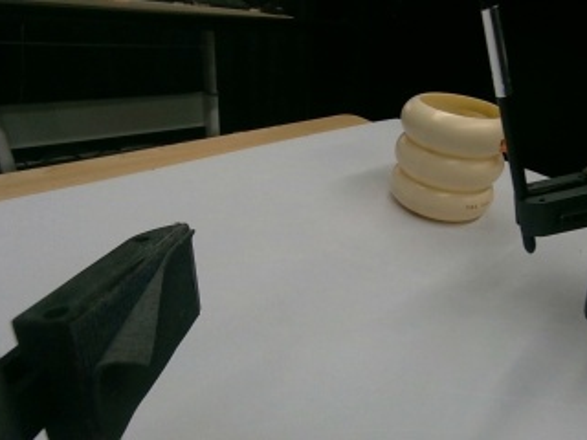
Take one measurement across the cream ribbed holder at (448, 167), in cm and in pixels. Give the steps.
Physical span ≈ 12.3 cm
Edges: (439, 218), (459, 95)
Span in pixels = √((459 - 439)² + (218 - 95)²) = 125 px
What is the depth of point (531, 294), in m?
0.301
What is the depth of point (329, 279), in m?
0.286
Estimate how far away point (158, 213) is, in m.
0.332
